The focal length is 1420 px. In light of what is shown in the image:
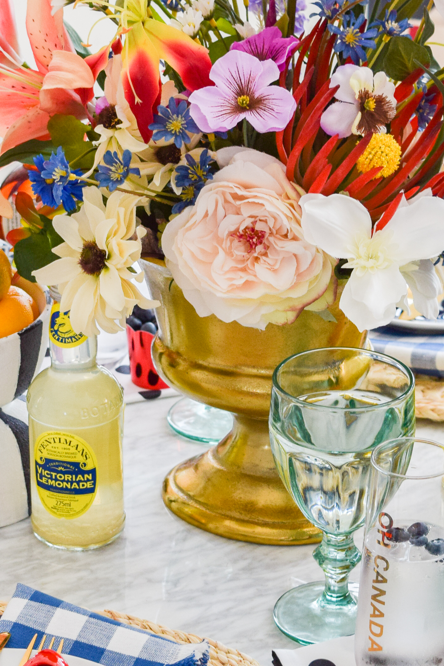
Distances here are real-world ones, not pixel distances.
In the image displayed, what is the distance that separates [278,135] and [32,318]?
9.1 inches

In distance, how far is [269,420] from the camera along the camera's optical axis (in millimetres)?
918

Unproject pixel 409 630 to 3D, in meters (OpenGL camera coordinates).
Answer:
(0.11, -0.17, -0.81)

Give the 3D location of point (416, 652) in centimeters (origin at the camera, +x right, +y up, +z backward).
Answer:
(11, -18, -81)

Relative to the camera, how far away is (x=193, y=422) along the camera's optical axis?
1.16 m

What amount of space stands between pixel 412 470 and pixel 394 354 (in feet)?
1.35

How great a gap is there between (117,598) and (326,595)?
5.4 inches

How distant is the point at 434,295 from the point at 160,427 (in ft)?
1.08

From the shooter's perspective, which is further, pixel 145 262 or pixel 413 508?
pixel 145 262

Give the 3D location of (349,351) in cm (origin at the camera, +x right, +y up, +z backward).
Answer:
(8, -1, -93)

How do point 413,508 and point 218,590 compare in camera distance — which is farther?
point 218,590

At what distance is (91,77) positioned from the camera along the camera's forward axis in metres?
0.89

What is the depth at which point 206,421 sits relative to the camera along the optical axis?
116 centimetres

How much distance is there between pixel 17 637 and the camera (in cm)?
82

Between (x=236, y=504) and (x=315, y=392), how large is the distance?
5.4 inches

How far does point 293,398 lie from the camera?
0.88 meters

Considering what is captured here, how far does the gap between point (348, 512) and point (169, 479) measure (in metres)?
0.22

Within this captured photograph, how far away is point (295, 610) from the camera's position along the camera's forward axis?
3.01 feet

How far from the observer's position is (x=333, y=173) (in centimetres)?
87

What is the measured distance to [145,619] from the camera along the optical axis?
2.95 feet

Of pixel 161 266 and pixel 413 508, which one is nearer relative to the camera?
pixel 413 508
